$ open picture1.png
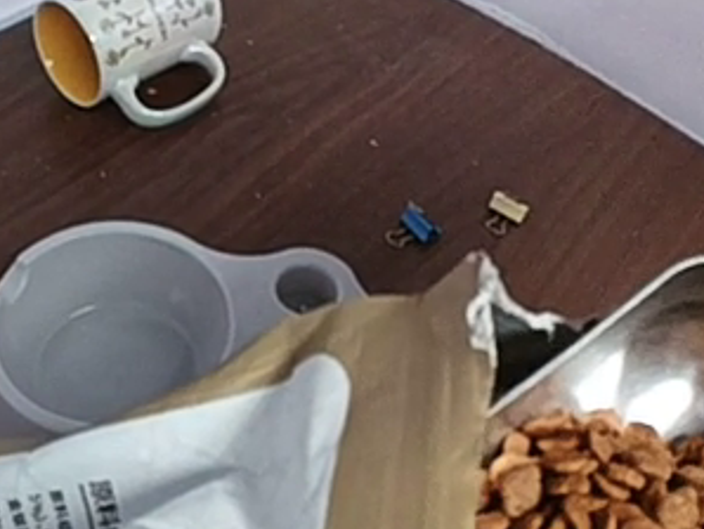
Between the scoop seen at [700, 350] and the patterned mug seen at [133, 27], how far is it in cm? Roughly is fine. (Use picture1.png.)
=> 47 cm
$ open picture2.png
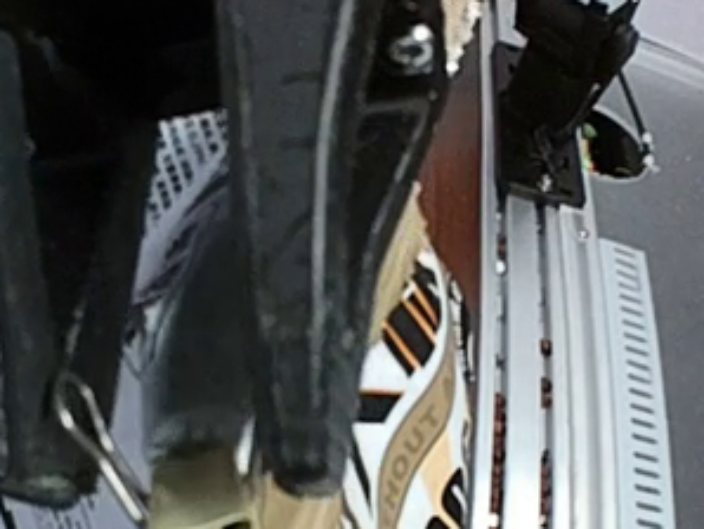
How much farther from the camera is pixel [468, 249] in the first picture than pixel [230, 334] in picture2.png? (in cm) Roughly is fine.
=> 43 cm
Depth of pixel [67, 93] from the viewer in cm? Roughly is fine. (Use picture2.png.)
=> 11 cm
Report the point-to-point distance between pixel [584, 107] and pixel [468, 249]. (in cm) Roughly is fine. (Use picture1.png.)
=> 23 cm
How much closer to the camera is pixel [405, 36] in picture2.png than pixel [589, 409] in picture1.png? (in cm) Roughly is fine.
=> 3 cm
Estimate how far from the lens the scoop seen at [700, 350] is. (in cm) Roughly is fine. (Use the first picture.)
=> 15 cm
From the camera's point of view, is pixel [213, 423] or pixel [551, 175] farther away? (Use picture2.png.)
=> pixel [551, 175]
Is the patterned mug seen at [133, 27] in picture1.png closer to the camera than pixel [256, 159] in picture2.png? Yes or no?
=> no
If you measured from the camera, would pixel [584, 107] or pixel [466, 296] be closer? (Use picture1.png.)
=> pixel [466, 296]
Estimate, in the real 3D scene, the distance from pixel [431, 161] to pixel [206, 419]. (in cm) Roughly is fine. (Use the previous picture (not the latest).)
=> 47 cm
